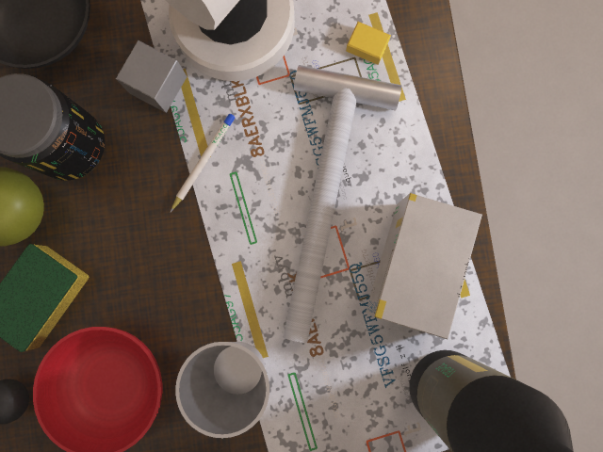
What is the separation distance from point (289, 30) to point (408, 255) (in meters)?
0.263

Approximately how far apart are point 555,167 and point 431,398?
3.677 ft

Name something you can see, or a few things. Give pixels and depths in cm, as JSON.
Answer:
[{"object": "cube", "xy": [152, 76], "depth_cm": 54.5}, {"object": "sponge", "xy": [37, 296], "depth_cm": 53.6}, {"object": "box", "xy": [424, 265], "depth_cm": 49.5}, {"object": "hammer", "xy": [328, 179], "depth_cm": 55.4}]

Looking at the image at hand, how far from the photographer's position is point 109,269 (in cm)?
57.3

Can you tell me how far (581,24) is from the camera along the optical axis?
1435mm

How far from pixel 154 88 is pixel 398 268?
11.75 inches

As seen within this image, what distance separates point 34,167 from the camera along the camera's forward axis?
509 mm

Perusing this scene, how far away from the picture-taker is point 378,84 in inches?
22.19

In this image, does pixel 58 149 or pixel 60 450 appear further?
pixel 60 450

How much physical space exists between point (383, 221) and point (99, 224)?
11.89 inches

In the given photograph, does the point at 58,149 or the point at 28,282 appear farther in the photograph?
the point at 28,282

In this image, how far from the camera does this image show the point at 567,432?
1.143 feet

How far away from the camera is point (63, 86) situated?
59.4 centimetres

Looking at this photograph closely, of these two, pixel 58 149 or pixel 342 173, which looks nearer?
pixel 58 149

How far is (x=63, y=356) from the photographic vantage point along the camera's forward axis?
541mm

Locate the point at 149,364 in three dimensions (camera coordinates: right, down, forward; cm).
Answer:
(-15.3, 14.0, 54.8)

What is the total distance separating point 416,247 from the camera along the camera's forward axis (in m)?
0.496

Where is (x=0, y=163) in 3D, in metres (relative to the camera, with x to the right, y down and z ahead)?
(-0.324, -0.067, 0.586)
